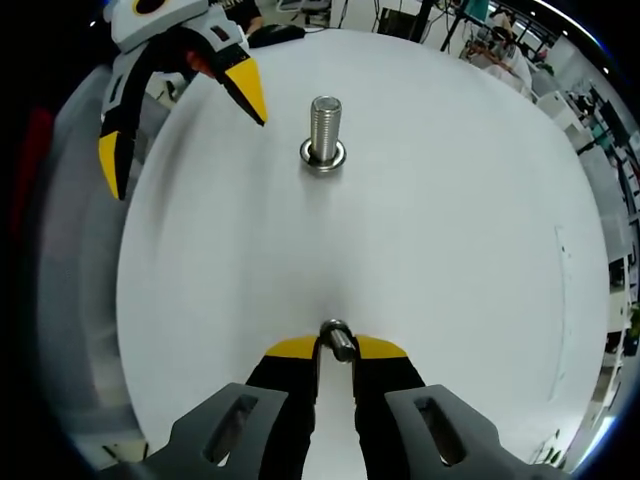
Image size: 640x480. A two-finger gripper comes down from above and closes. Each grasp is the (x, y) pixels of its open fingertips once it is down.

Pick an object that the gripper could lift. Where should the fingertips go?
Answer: [[296, 135], [353, 138]]

